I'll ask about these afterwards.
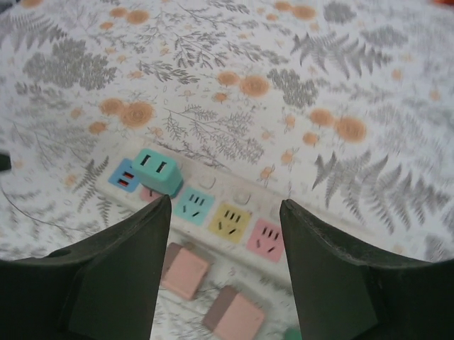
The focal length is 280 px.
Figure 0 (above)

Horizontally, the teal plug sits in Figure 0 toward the left.
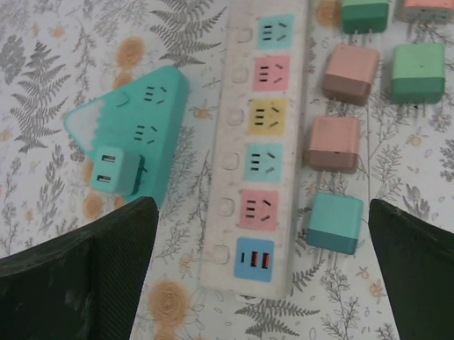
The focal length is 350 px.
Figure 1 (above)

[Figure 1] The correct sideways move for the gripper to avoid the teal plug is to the left.
